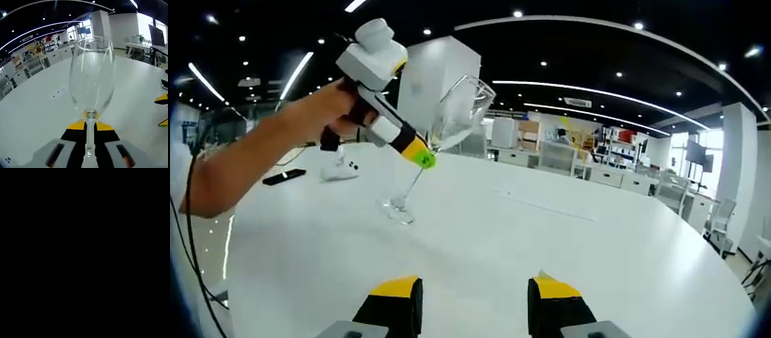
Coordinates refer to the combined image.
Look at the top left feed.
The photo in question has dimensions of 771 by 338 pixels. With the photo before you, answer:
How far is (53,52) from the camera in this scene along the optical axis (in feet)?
7.124

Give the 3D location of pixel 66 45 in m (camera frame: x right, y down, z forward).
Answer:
(-0.987, -2.073, 3.662)

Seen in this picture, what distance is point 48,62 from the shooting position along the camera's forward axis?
1.997 meters

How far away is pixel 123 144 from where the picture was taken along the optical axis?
44 millimetres

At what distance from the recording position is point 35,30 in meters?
3.341

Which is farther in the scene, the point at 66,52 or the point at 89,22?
the point at 89,22

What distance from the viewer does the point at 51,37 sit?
198.49 inches

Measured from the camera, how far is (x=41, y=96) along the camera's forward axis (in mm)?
395

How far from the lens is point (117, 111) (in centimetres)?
23.7

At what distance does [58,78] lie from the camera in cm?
53.2

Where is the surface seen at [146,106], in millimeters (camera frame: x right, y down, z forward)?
(239, 87, 210)

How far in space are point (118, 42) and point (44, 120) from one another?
5.341 metres

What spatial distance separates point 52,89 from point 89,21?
5450 mm

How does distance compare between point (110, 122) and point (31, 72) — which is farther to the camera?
point (31, 72)

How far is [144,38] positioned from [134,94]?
3401 mm

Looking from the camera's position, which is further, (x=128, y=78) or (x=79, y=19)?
(x=79, y=19)

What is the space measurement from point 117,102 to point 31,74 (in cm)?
214.2

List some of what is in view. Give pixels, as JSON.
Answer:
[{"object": "stemmed glass", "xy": [91, 74]}]
